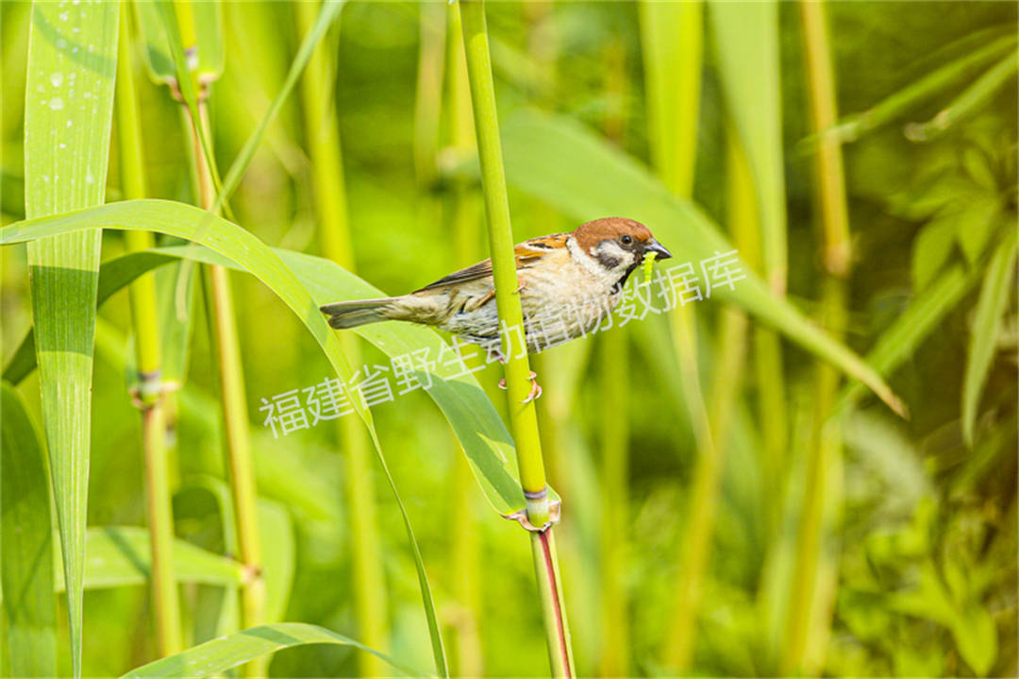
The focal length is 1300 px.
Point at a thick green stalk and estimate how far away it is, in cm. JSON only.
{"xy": [234, 408], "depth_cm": 53.5}
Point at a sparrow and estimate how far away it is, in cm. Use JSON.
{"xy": [542, 279], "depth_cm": 45.6}
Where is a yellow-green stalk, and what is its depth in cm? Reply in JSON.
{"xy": [710, 425], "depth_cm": 73.5}
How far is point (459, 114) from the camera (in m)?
0.663
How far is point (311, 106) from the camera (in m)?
0.569
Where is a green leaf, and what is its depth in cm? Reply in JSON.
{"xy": [671, 220], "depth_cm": 53.2}
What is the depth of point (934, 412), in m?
0.844
